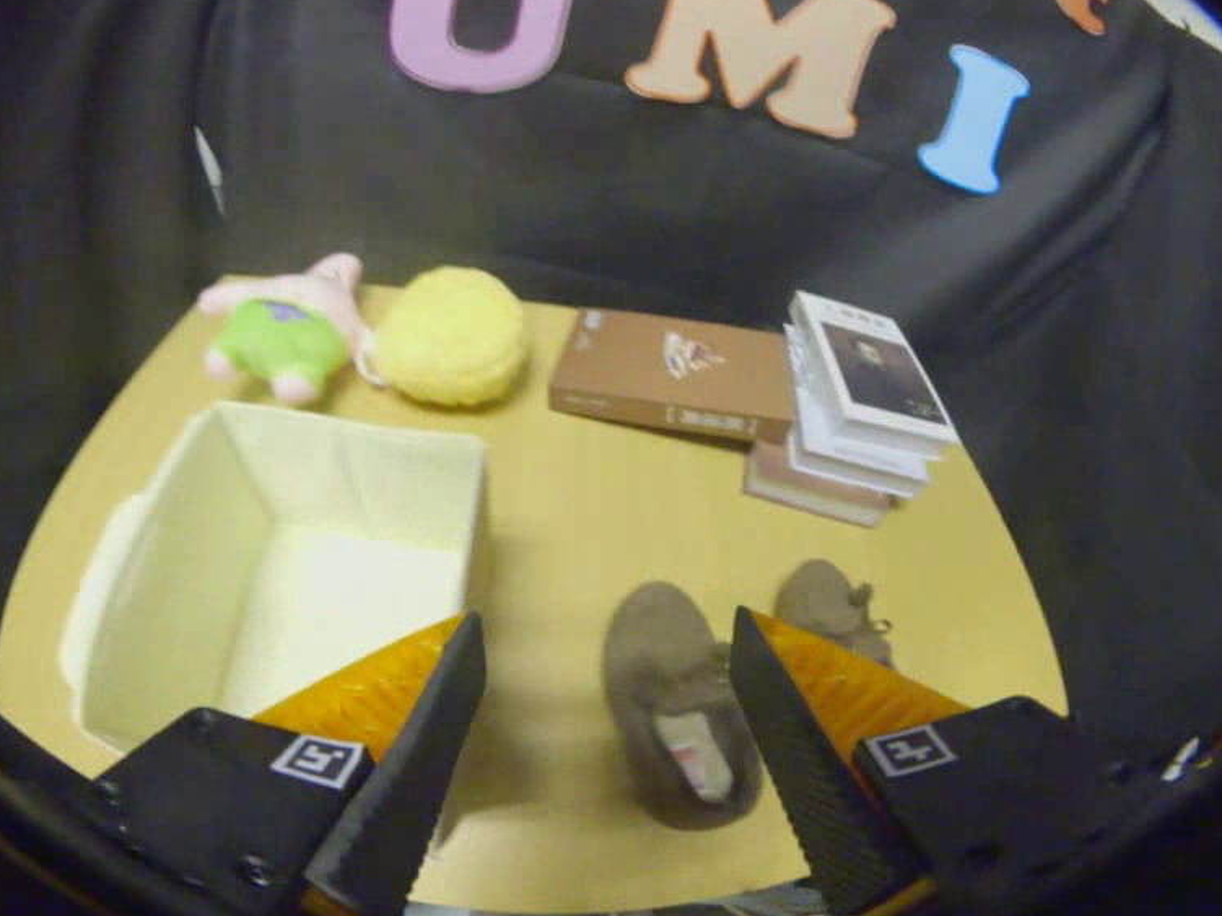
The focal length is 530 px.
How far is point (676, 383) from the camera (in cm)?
57.9
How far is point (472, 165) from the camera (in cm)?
73.3
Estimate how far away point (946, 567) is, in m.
0.517
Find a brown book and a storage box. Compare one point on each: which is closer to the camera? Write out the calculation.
Brown book: pixel (654, 370), depth: about 59.7 cm
Storage box: pixel (293, 549), depth: about 36.9 cm
Comparison: 36.9 < 59.7
Closer: storage box
